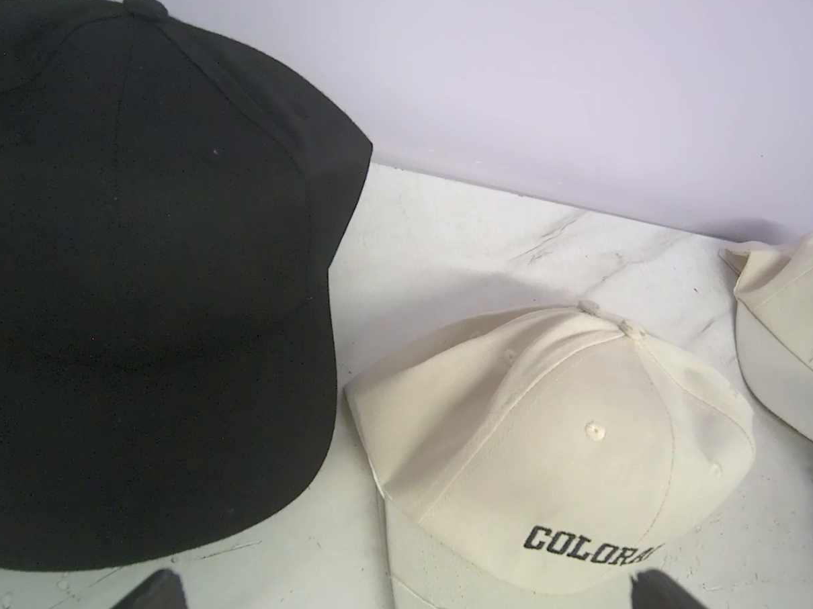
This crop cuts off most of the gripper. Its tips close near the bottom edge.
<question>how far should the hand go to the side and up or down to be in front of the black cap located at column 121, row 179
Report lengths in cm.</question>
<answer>Go 10.6 centimetres to the left and 6.3 centimetres up.</answer>
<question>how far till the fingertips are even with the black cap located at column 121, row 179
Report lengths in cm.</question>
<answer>The black cap located at column 121, row 179 is 10.9 centimetres ahead.</answer>
